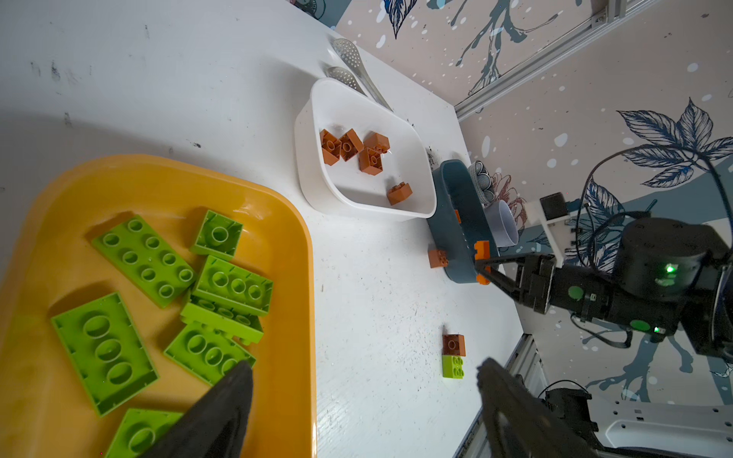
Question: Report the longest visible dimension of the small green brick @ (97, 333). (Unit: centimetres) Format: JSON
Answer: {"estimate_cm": 6}

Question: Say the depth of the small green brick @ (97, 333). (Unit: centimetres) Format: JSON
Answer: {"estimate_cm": 17}

